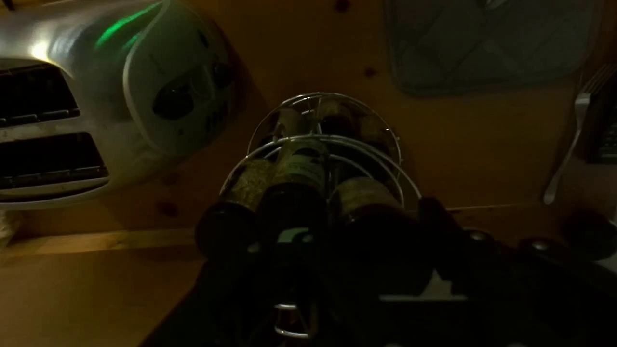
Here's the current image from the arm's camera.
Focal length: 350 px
Next: the spot at 138,203 or the spot at 149,30, which is closer to the camera?
The spot at 149,30

In this picture, how far from the camera is the spot at 152,132?
26.5 centimeters

From the viewpoint of this shot, is the spot at 168,96 under 40 centimeters away?
Yep

Find the distance between the spot at 604,78 and the camera.
38.3 centimeters

For the spot at 168,133 and the spot at 21,298, which is farther from the camera?
The spot at 21,298

Distance between the spot at 168,133 and the spot at 21,298 please
34.5 centimeters

